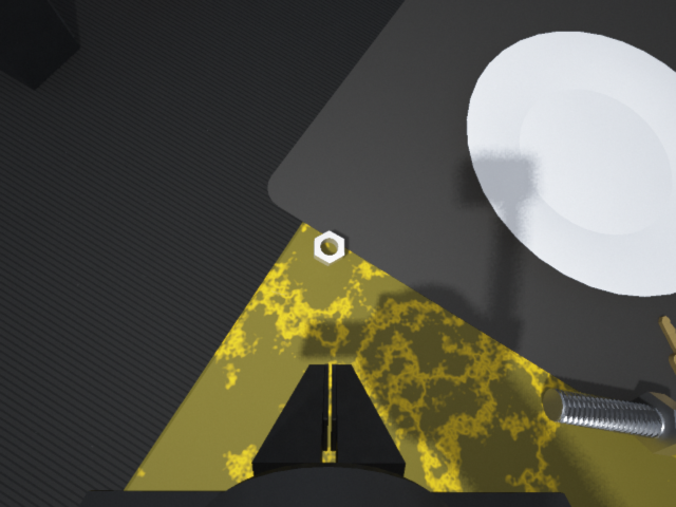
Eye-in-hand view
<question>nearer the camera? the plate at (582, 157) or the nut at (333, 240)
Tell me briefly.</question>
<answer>Pretty sure it's the nut.</answer>
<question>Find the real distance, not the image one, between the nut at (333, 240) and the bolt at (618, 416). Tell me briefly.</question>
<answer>That's roughly 8.0 inches.</answer>
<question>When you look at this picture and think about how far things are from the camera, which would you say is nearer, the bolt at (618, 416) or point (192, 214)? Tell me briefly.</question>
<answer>That would be the bolt at (618, 416).</answer>
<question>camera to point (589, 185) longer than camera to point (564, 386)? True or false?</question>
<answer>True</answer>
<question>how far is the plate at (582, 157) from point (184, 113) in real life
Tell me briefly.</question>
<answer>Around 53.0 inches.</answer>
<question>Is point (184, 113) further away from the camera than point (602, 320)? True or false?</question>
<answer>True</answer>
